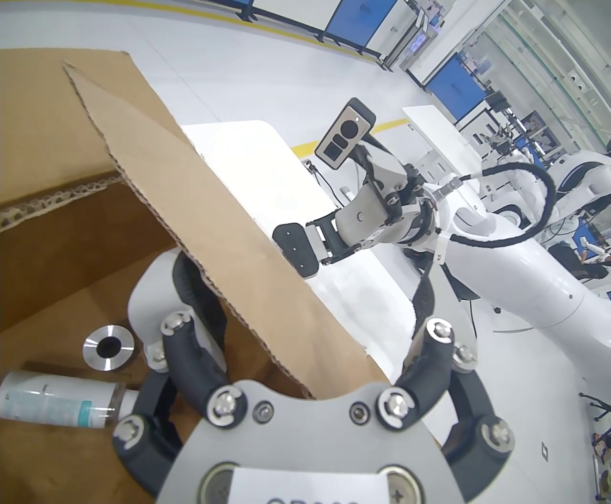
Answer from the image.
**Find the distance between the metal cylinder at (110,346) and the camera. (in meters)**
0.221 m.

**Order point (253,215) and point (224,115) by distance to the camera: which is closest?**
Point (253,215).

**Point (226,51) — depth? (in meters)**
1.714 m.

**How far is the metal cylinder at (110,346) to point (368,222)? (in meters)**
0.285 m.

